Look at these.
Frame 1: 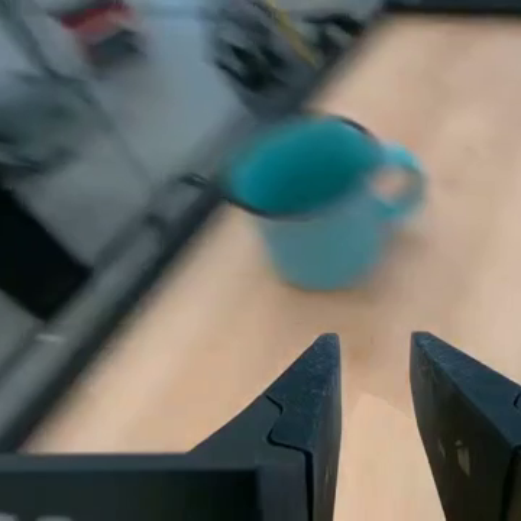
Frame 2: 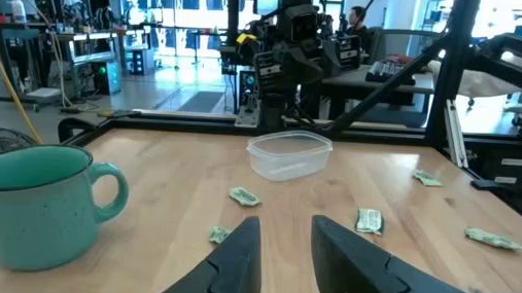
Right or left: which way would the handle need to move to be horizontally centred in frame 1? left
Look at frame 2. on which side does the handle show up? left
